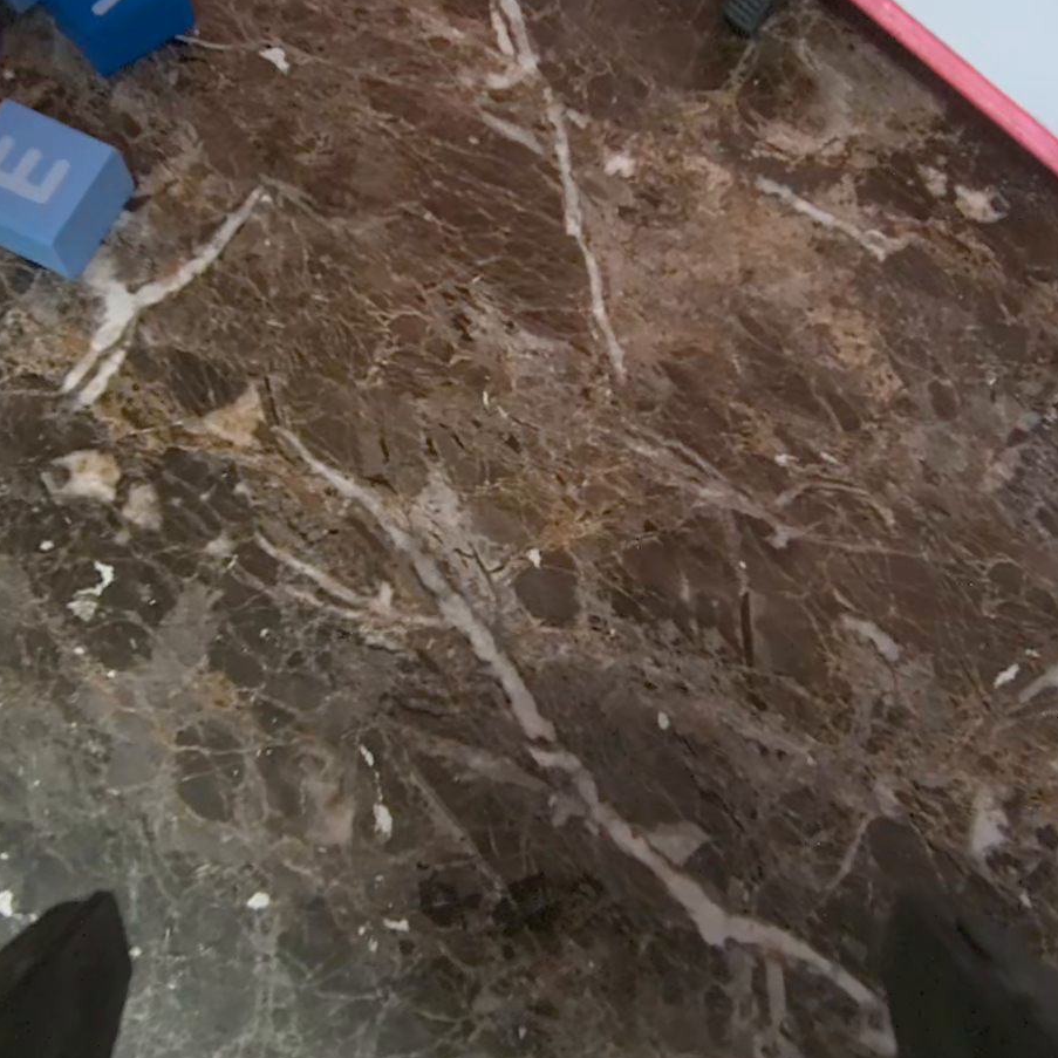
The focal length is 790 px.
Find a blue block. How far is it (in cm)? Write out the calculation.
Position in the image: (38, 189)
Endpoints: (8, 249), (67, 126)
Size in the image = √((67 − 8)² + (249 − 126)²) = 136 px
True size ≈ 3.1 cm
Depth = focal length × true size / size in the image = 790 × 3.1 / 136 = 18.0 cm
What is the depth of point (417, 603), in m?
0.186
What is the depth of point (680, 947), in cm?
17.1
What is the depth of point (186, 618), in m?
0.179
